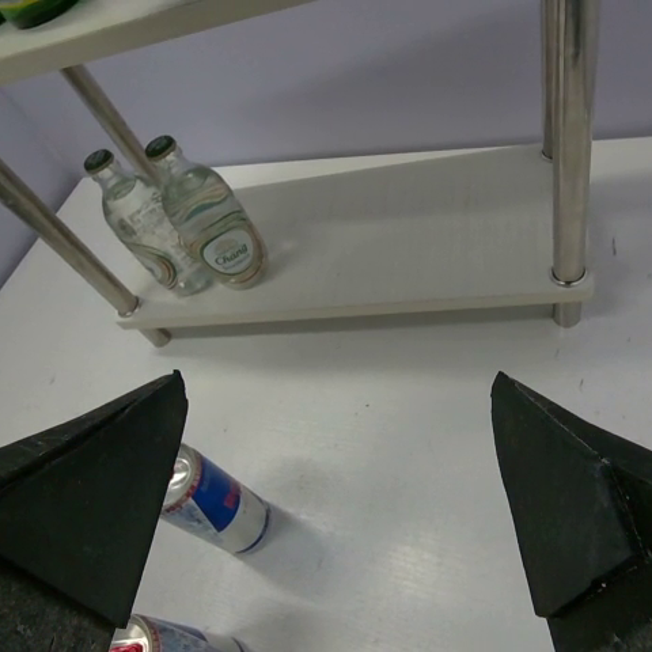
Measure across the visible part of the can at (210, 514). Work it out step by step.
True size ≈ 4.9 cm
Edge pixels: (199, 537), (230, 475)
Apparent size = √((230 - 199)² + (537 - 475)²) = 69 px
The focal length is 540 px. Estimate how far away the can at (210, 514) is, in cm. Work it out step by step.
Depth = focal length · true size / apparent size = 540 · 4.9 / 69 = 38.3 cm
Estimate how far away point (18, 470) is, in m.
0.081
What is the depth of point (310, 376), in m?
0.550
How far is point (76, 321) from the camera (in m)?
0.716
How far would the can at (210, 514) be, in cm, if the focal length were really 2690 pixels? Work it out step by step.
Depth = focal length · true size / apparent size = 2690 · 4.9 / 69 = 191.0 cm
